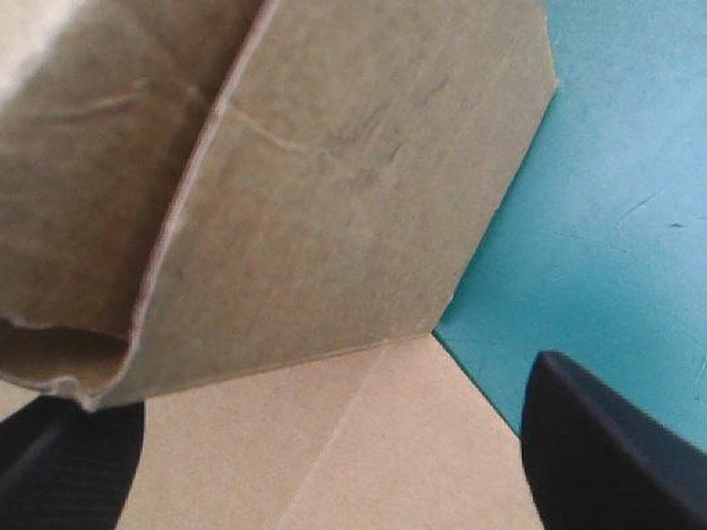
The surface at (634, 213) is at a depth of 236mm.
The distance separating the surface at (543, 171) and the surface at (634, 213) is roughly 34mm.
In this image, the depth of the surface at (313, 376) is roughly 273mm.
The distance from the camera to the surface at (120, 144) is 74mm.
As far as I can tell, the surface at (543, 171) is 245mm from the camera.
In camera coordinates, the surface at (236, 20) has a depth of 78mm.
